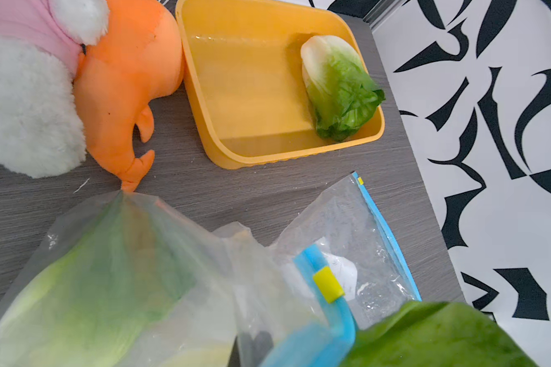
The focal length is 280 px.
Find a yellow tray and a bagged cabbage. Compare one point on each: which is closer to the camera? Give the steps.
Yellow tray: pixel (244, 34), depth ≈ 48.0 cm
Bagged cabbage: pixel (346, 98), depth ≈ 43.0 cm
Comparison: 43.0 < 48.0
Closer to the camera: bagged cabbage
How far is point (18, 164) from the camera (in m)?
0.22
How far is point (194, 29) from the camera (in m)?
0.43
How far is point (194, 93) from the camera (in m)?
0.35
